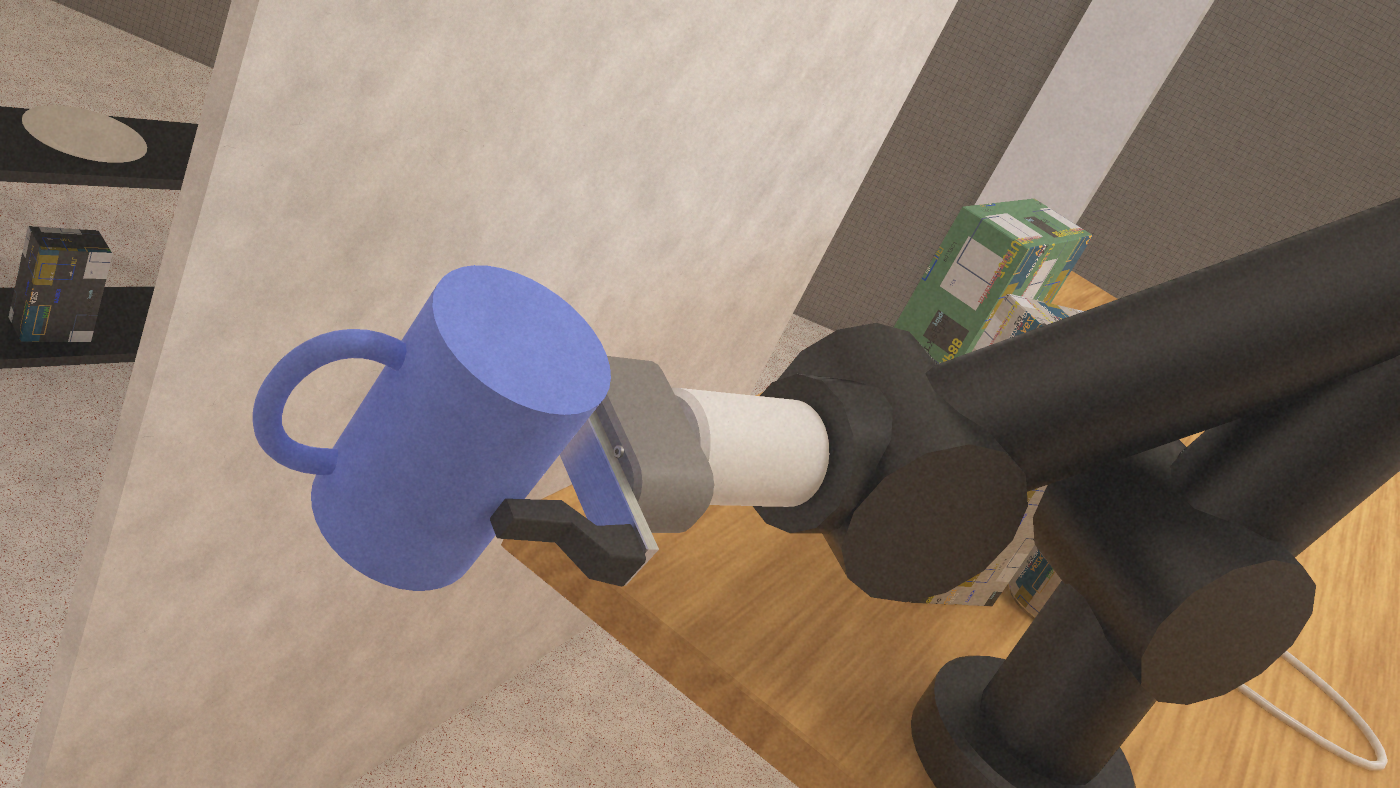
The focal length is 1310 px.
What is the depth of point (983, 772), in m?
0.68
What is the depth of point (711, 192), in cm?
144.3
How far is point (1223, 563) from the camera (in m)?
0.60
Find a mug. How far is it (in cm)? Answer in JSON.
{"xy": [442, 423], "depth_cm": 43.9}
